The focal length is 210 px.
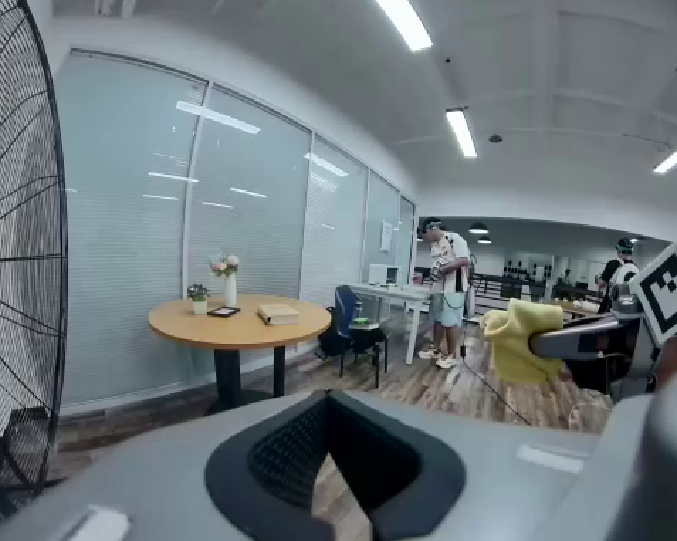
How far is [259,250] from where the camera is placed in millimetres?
1753

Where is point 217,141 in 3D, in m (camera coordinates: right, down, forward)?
(-0.888, -0.987, 1.359)

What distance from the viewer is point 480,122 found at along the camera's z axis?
8.300ft

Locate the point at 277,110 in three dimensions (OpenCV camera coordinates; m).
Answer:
(-0.541, -1.483, 1.693)

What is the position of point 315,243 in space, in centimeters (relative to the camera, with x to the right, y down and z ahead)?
(-24.2, -29.1, 228.0)

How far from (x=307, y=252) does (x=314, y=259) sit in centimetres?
13.2

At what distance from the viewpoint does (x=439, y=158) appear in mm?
3829

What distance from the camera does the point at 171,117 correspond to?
1057 mm

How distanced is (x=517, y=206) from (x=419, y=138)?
232.9 centimetres

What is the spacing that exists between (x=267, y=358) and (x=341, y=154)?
2.46 m

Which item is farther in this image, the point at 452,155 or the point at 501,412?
the point at 452,155

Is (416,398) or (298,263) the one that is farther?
(298,263)

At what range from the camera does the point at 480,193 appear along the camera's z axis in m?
3.85

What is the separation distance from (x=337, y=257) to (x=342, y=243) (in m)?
0.20

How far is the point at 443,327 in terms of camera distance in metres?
2.21

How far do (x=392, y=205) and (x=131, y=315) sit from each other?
3.78 m

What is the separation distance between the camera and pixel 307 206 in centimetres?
213.9

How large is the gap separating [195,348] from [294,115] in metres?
2.26

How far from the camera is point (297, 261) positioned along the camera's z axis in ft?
6.91

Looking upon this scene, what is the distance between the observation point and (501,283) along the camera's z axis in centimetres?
386.1

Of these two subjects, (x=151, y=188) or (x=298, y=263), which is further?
(x=298, y=263)

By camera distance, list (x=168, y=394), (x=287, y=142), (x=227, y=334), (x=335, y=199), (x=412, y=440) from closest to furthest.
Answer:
(x=412, y=440) < (x=227, y=334) < (x=168, y=394) < (x=287, y=142) < (x=335, y=199)

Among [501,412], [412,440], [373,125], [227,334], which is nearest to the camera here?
[412,440]
